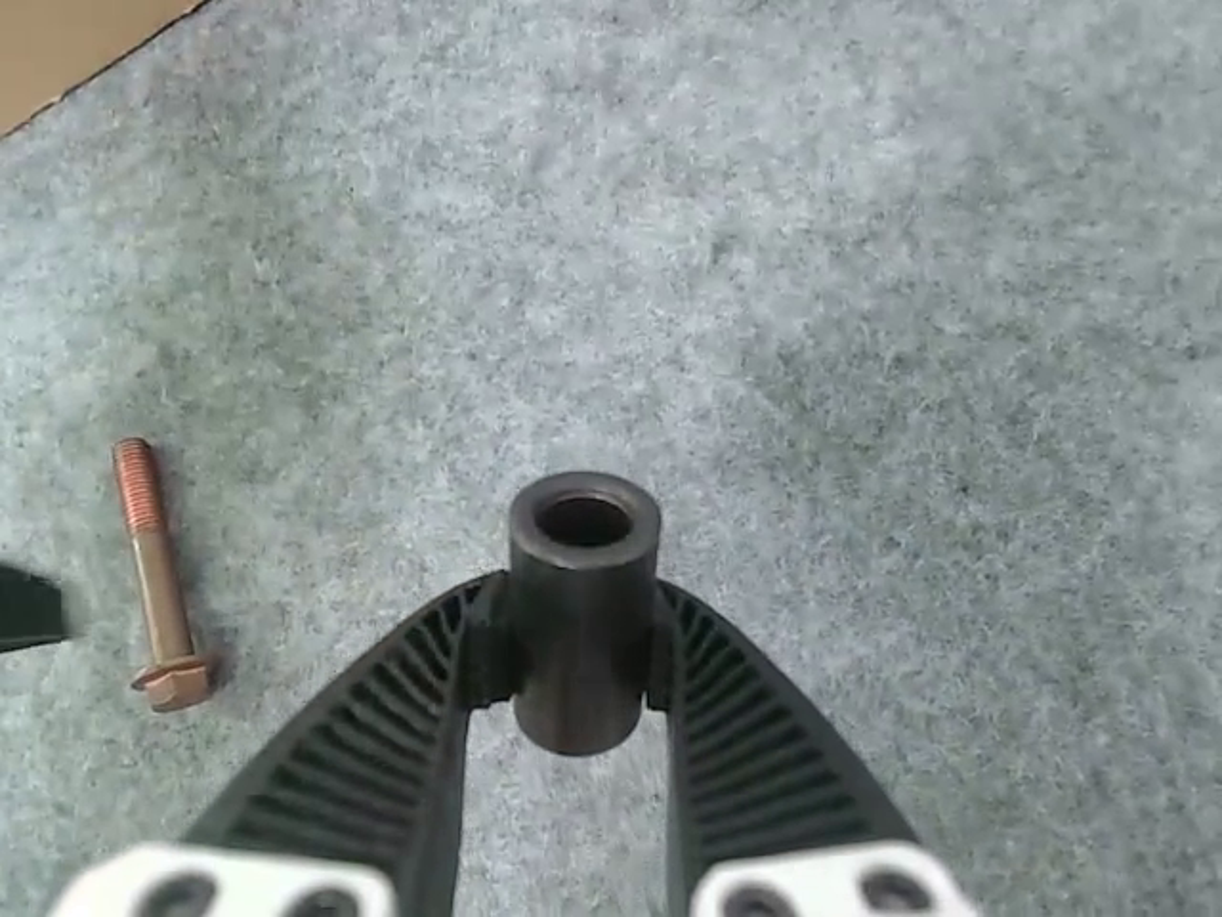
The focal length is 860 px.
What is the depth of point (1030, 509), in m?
0.193
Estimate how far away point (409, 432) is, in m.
0.228
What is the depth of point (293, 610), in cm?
22.5
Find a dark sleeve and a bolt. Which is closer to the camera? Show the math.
Dark sleeve: pixel (583, 562), depth: about 10.8 cm
Bolt: pixel (155, 575), depth: about 22.5 cm
Depths: 10.8 < 22.5
Closer to the camera: dark sleeve
